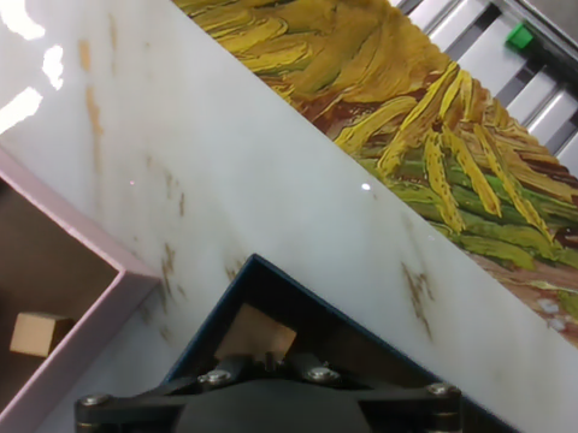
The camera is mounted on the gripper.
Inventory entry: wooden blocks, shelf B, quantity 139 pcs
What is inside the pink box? A small wooden block is in the pink box.
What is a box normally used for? A box is normally used for holding or storing things.
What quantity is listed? The listed quantity is 139 pcs.
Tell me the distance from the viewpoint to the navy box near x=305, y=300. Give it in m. 0.294 metres
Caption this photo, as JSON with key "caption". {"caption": "A gripper over a dark blue box, beside a pink box and a painted yellow flower on a white marbled surface"}
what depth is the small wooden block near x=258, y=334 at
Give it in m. 0.290 metres
